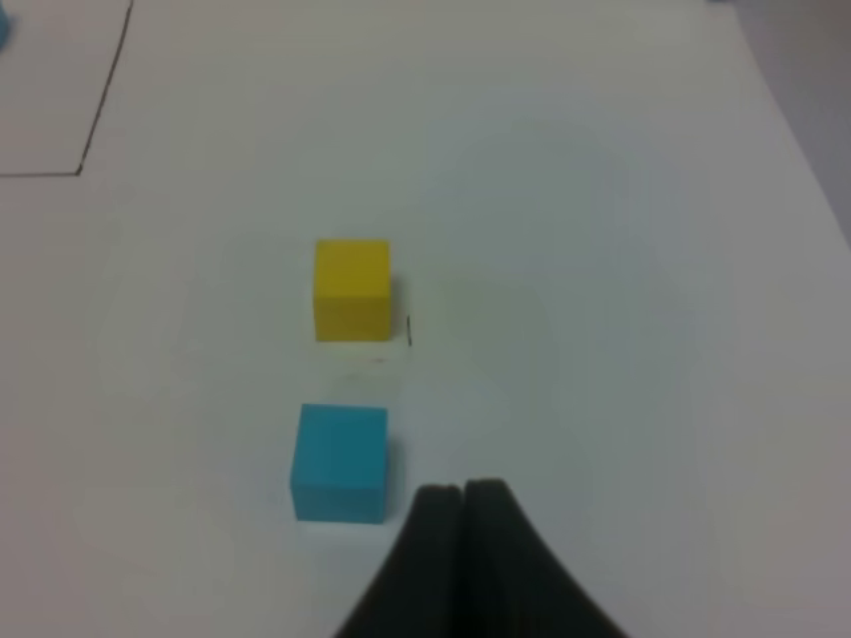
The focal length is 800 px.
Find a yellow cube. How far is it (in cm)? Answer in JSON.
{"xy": [353, 287], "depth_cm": 41.1}
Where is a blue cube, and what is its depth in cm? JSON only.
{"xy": [342, 460], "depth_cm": 35.1}
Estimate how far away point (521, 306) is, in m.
0.459
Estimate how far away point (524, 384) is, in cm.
42.6
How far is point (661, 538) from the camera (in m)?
0.374
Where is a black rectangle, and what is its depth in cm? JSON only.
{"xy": [93, 126], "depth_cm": 53.7}
